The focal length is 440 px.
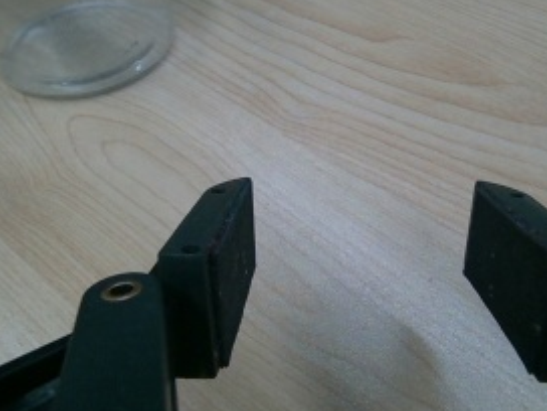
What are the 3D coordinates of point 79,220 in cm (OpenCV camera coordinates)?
(-6.3, 0.5, 15.1)

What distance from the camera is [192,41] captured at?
0.677 ft

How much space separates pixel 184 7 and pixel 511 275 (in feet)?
0.67

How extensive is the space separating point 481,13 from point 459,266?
0.15 metres

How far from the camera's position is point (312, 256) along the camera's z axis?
0.448 ft

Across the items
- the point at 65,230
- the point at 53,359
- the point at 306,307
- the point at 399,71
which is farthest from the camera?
the point at 399,71

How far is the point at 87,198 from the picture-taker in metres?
0.16

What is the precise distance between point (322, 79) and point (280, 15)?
53 millimetres

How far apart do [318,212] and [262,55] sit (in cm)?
8.9

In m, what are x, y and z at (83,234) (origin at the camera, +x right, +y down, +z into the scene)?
(-0.060, 0.009, 0.148)

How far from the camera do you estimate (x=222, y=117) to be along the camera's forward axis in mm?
175

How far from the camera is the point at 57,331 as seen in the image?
0.426 ft

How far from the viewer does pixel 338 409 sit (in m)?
0.11

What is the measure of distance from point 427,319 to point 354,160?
63mm

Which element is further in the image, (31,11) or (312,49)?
(312,49)

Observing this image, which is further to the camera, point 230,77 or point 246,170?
point 230,77

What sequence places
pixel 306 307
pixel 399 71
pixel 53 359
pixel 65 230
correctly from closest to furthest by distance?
1. pixel 53 359
2. pixel 306 307
3. pixel 65 230
4. pixel 399 71

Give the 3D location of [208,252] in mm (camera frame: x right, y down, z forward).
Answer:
(-10, 7, 71)

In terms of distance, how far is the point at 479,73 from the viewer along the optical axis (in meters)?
0.18

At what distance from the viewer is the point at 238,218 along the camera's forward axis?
8.7 cm

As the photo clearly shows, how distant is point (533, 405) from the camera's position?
4.17 inches

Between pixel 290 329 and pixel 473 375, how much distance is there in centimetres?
5.1

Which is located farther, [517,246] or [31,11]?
[31,11]
